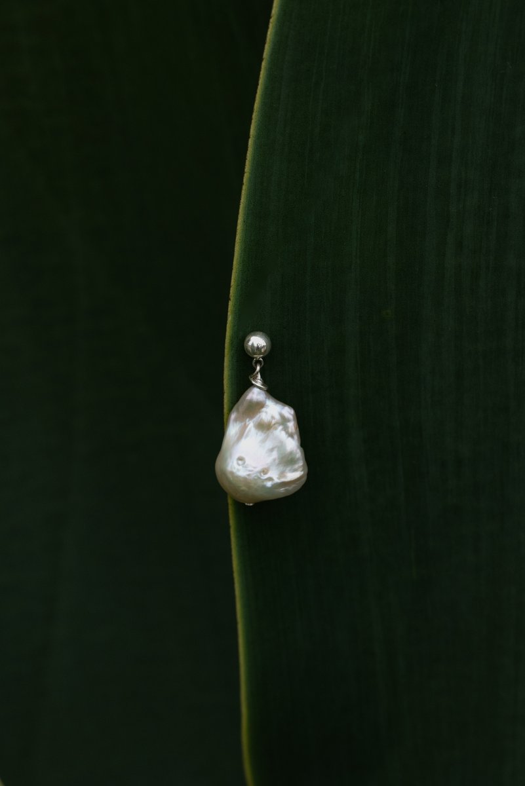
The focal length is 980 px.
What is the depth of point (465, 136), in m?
0.17
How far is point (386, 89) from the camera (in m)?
0.17
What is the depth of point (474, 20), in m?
0.17
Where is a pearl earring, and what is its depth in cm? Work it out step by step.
Location: (261, 439)
Endpoints: (257, 331), (261, 500)
Apparent size = √((261 - 257)² + (500 - 331)²) = 169 px
True size ≈ 3.1 cm
Distance = focal length × true size / apparent size = 980 × 3.1 / 169 = 18.0 cm
